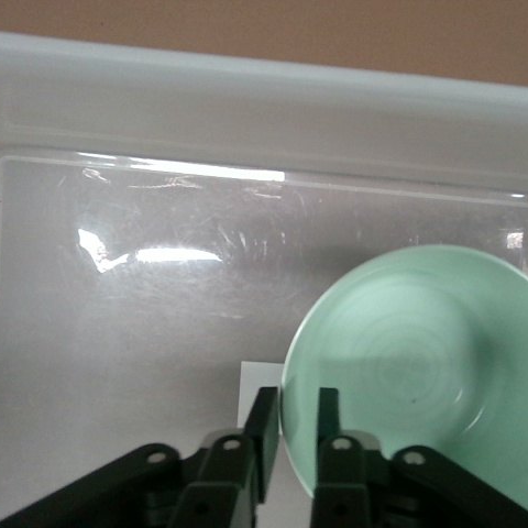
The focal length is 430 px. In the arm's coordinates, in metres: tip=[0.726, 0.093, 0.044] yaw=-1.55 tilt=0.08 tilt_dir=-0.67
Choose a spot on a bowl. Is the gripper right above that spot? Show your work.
Bowl: pixel (448, 354)
Where the gripper would land: (296, 426)
Gap right in the image ≈ 0.075 m
Gap up in the image ≈ 0.017 m
Image right, in the arm's axes = (cos(yaw), sin(yaw)) = (cos(-1.55), sin(-1.55)) = (0.021, -1.000)
Image up, in the arm's axes = (-sin(yaw), cos(yaw)) = (1.000, 0.021)
Move = gap right × image right + gap up × image up = 0.075 × (0.021, -1.000) + 0.017 × (1.000, 0.021) = (0.019, -0.075) m
Target = tip + move = (0.726, 0.093) + (0.019, -0.075) = (0.745, 0.018) m
Distance to move = √(0.019² + (-0.075)²) = 0.077 m
Lined up (within 0.02 m)? 0.077 ≥ 0.02, so no
